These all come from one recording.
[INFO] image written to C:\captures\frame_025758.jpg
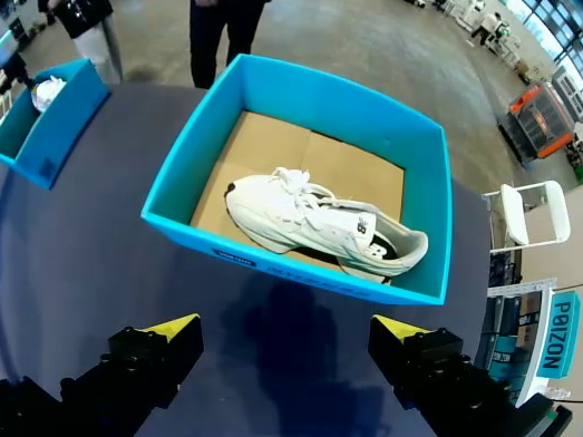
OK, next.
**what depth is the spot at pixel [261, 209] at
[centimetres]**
That's 30.7 cm.

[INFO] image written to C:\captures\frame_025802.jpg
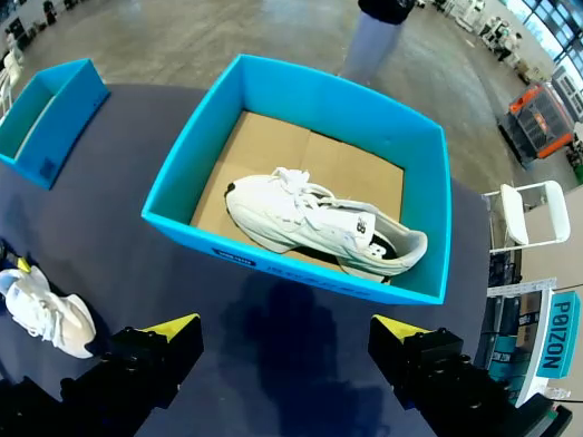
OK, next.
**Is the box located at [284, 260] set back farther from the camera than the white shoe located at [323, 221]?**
nope

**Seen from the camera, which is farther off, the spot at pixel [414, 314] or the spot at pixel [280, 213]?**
Looks like the spot at pixel [414, 314].

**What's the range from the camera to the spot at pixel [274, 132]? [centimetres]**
42.8 cm.

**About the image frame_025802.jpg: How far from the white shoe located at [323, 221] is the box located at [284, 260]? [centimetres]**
It comes to 8.8 cm.

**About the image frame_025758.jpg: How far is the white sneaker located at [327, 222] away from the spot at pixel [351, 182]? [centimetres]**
Estimated: 16.1 cm.

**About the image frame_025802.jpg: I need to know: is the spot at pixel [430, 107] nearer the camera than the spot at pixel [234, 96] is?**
nope

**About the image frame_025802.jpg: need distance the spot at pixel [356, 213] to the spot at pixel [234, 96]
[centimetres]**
About 28.2 cm.

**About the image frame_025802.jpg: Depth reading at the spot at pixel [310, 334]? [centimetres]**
Around 33.3 cm.

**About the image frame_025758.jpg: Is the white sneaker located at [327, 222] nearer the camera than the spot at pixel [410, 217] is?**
yep

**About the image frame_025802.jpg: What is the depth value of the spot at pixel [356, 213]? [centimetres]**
Roughly 29.7 cm from the viewpoint.

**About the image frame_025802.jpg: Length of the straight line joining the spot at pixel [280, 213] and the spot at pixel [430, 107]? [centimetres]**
223.5 cm

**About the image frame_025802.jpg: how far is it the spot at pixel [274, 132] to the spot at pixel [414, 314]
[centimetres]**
Approximately 43.4 cm.

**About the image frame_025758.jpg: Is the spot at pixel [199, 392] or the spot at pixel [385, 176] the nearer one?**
The spot at pixel [199, 392] is the nearer one.

